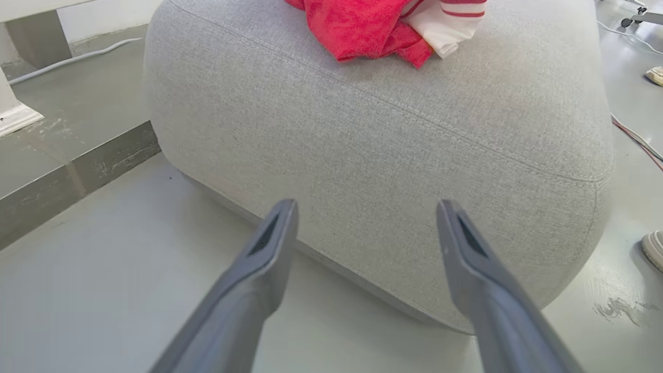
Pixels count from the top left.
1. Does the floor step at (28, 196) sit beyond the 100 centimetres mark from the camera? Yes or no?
no
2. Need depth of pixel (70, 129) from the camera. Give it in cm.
57.7
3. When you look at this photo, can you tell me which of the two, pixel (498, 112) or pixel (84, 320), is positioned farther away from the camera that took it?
pixel (84, 320)
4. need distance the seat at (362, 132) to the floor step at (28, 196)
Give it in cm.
48.5
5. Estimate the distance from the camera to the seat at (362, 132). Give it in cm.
32.5
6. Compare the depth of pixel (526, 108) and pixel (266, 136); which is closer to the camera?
pixel (526, 108)
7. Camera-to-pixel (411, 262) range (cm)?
35.9
